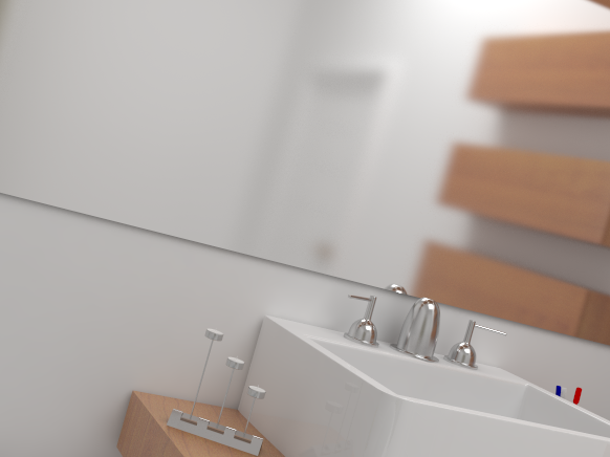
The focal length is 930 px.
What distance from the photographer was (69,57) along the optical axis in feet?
5.82

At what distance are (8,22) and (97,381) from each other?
2.45 ft

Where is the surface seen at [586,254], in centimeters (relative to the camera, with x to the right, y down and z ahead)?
(70, 6, 239)

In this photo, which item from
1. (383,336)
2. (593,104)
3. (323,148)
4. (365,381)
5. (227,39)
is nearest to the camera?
(365,381)

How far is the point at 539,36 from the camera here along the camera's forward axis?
2.23 metres

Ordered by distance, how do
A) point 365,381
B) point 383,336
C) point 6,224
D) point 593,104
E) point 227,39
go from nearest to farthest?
1. point 365,381
2. point 6,224
3. point 227,39
4. point 383,336
5. point 593,104

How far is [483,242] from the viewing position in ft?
7.41

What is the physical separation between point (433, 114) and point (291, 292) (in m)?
0.52

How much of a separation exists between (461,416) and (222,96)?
2.59 ft

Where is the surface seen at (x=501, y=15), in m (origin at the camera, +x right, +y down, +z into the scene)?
(0.46, -0.50, 2.18)

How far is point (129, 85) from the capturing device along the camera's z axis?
183 cm

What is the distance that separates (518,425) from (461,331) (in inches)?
23.8

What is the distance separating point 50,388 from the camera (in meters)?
1.88

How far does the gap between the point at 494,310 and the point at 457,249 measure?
0.62 feet

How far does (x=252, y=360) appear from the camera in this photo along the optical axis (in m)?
2.05

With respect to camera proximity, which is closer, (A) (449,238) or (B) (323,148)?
(B) (323,148)

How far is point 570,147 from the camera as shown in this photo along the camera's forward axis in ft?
7.62

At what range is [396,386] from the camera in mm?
2061

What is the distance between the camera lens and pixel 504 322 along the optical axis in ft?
7.65

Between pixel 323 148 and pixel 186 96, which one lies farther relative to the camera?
pixel 323 148

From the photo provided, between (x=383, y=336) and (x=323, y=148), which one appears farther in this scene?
(x=383, y=336)

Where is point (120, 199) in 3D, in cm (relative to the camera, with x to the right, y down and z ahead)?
(-38, -6, 186)

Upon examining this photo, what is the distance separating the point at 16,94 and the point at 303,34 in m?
0.62
